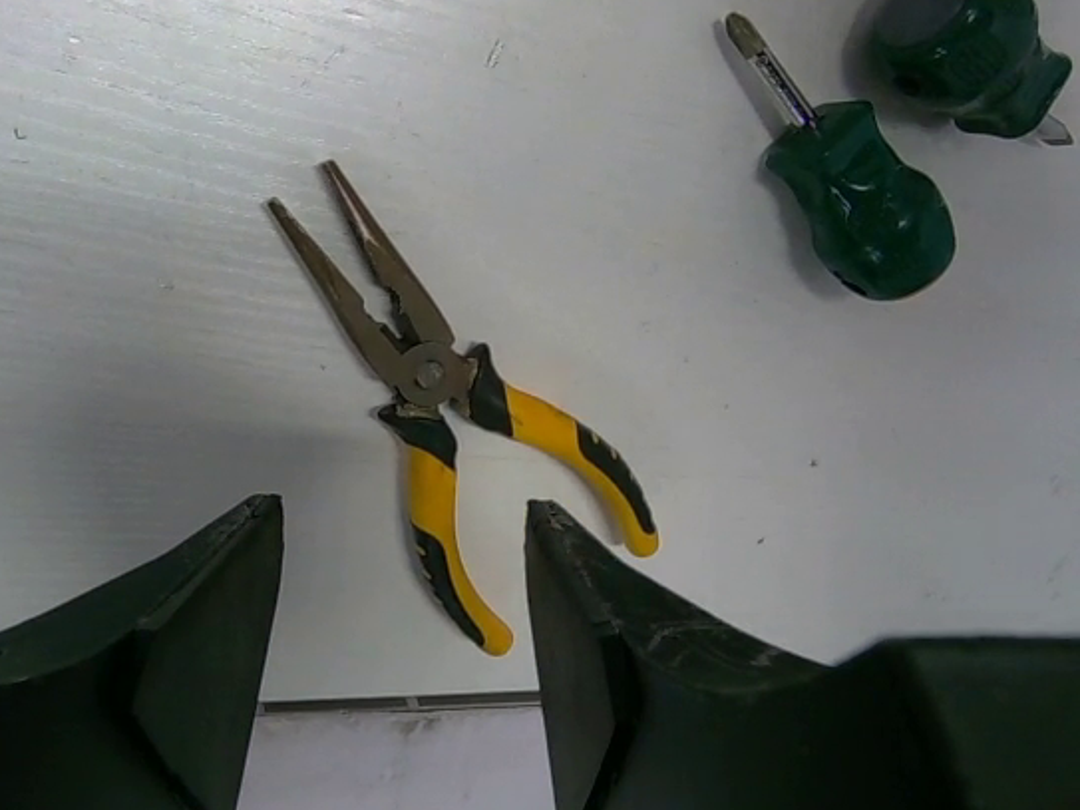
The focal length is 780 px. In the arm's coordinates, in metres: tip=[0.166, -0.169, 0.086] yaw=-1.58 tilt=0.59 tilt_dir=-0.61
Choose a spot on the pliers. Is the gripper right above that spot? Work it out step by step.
Pliers: pixel (414, 359)
Going straight down, the gripper lands at: (316, 386)
Offset right in the picture ≈ 0.025 m
Offset up in the picture ≈ 0.008 m
Picture right, in the arm's axes = (cos(yaw), sin(yaw)) = (cos(-1.58), sin(-1.58)) = (-0.009, -1.000)
Picture up, in the arm's axes = (-sin(yaw), cos(yaw)) = (1.000, -0.009)
Move = offset right * picture right + offset up * picture up = 0.025 * (-0.009, -1.000) + 0.008 * (1.000, -0.009) = (0.008, -0.025) m
Target = tip + move = (0.166, -0.169) + (0.008, -0.025) = (0.174, -0.194) m
Distance to move = sqrt(0.008^2 + (-0.025)^2) = 0.026 m
Lined up (within 0.02 m)? 0.026 >= 0.02, so no
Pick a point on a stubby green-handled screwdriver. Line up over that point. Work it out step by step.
Stubby green-handled screwdriver: pixel (884, 235)
Going straight down, the gripper lands at: (316, 386)
Offset right in the picture ≈ 0.157 m
Offset up in the picture ≈ 0.037 m
Picture right, in the arm's axes = (cos(yaw), sin(yaw)) = (cos(-1.58), sin(-1.58)) = (-0.009, -1.000)
Picture up, in the arm's axes = (-sin(yaw), cos(yaw)) = (1.000, -0.009)
Move = offset right * picture right + offset up * picture up = 0.157 * (-0.009, -1.000) + 0.037 * (1.000, -0.009) = (0.036, -0.157) m
Target = tip + move = (0.166, -0.169) + (0.036, -0.157) = (0.202, -0.326) m
Distance to move = sqrt(0.036^2 + (-0.157)^2) = 0.161 m
Lined up before the move (within 0.02 m)? 0.161 >= 0.02, so no
